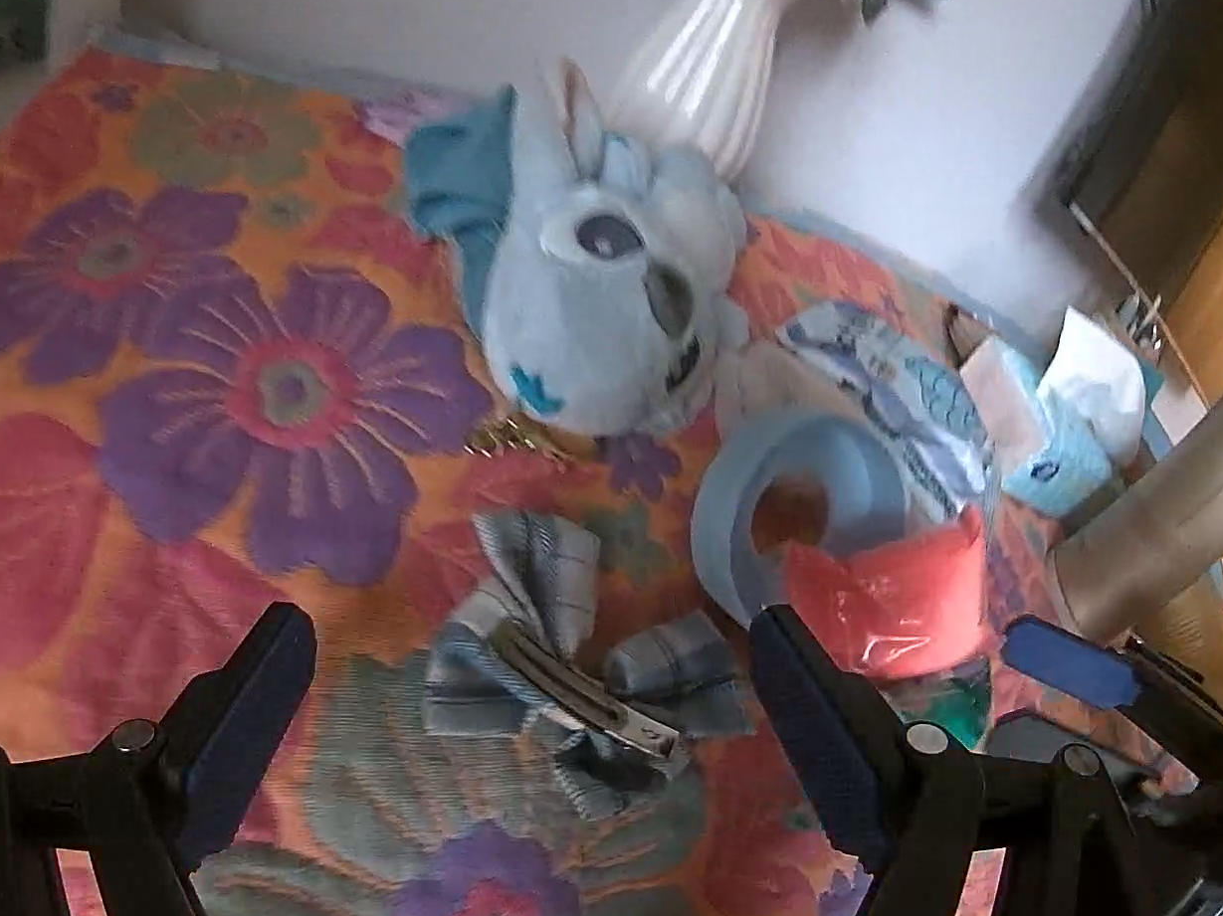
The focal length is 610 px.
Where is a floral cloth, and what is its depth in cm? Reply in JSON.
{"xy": [170, 378], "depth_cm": 14.8}
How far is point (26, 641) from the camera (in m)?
0.093
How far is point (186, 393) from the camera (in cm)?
14.7
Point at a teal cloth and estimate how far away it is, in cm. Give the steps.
Position in the image: (458, 162)
Edges: (407, 208), (507, 212)
Size in pixels = √((507 − 407)² + (212 − 208)²) = 100 px
Actual size ≈ 2.7 cm
Distance from the camera = focal length × actual size / size in pixels = 610 × 2.7 / 100 = 16.5 cm
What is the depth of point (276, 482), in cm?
14.1
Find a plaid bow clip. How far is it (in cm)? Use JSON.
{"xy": [502, 665], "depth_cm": 11.7}
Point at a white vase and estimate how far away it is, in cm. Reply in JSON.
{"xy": [695, 82], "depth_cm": 24.3}
